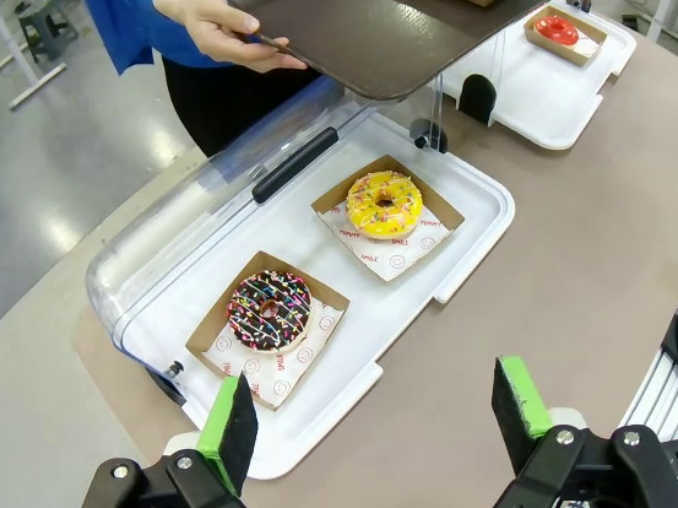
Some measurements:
Query: How wide is the yellow donut at column 383, row 200, so I know how far to open the claw?
Result: Around 9.1 centimeters
Query: Farther one, the yellow donut at column 383, row 200 or the sprinkled chocolate donut at column 267, row 313?
Result: The yellow donut
